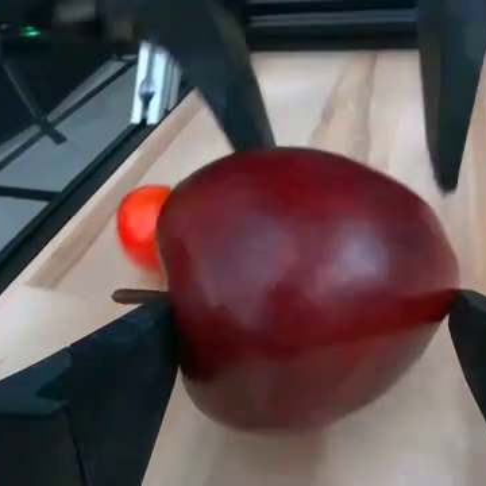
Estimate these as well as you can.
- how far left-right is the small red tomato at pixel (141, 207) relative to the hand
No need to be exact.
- 6cm to the left.
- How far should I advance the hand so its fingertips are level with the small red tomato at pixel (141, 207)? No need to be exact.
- Roughly 5cm.
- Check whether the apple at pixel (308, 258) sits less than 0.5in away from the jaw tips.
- Nope.
